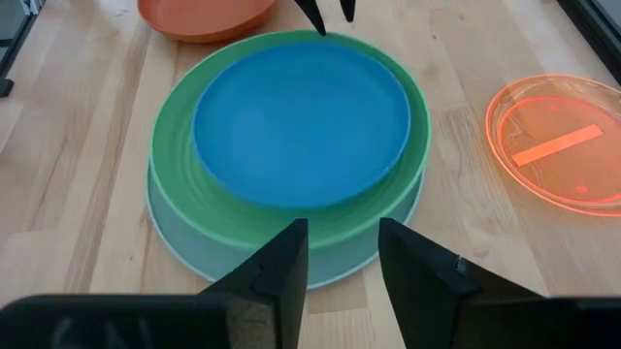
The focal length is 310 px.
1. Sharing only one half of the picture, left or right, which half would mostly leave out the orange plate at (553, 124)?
Left.
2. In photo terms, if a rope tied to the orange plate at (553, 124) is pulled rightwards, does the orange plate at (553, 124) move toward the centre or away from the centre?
Away from the centre.
